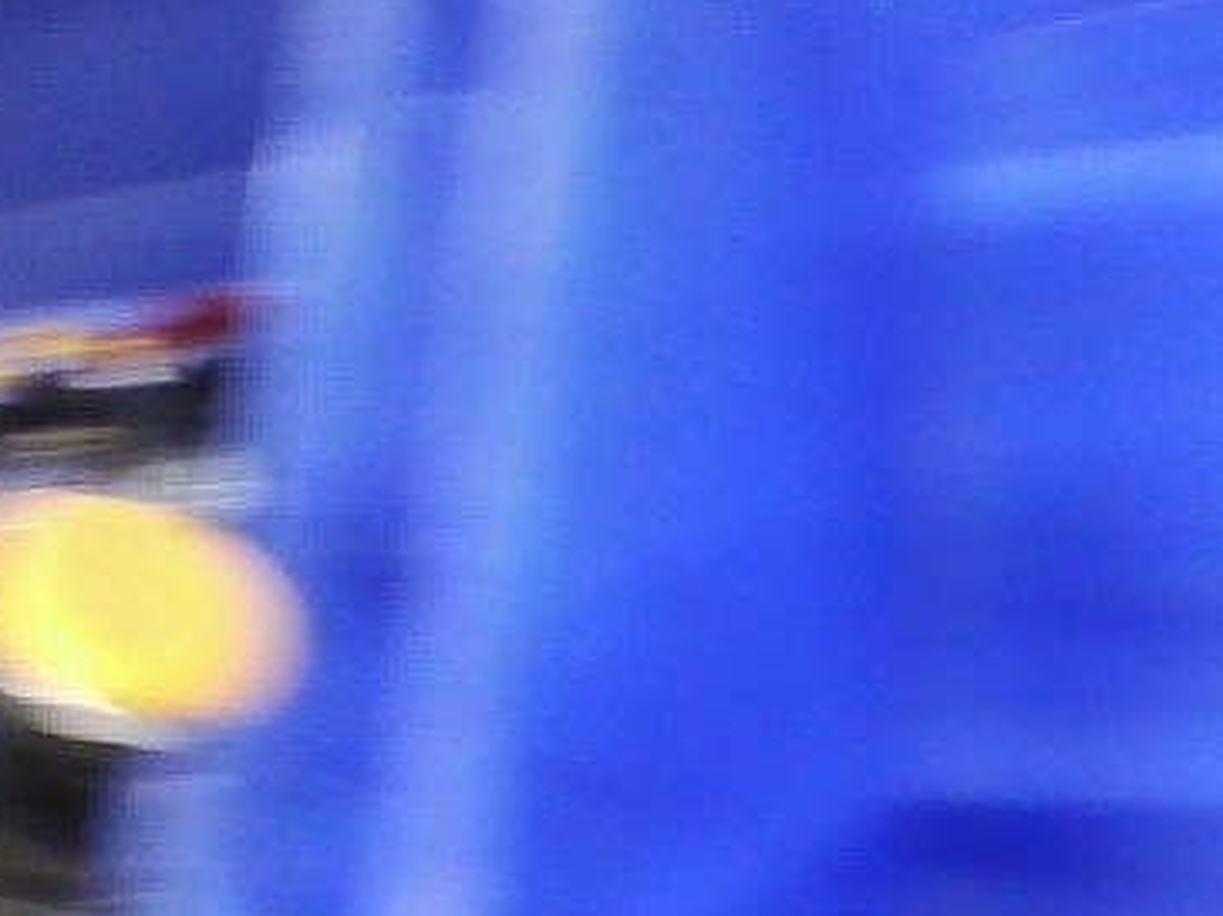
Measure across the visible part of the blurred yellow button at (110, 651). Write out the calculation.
Actual size ≈ 3.5 cm
Edges: (98, 743), (131, 496)
Size in the image = sqrt((131 - 98)^2 + (743 - 496)^2) = 249 px
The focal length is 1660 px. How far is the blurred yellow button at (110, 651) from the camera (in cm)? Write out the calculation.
Distance = focal length * actual size / size in the image = 1660 * 3.5 / 249 = 23.3 cm
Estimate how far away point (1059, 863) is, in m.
0.390
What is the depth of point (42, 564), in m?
0.222
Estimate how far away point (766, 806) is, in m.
0.336
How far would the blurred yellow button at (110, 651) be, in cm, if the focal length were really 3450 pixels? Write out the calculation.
Distance = focal length * actual size / size in the image = 3450 * 3.5 / 249 = 48.5 cm
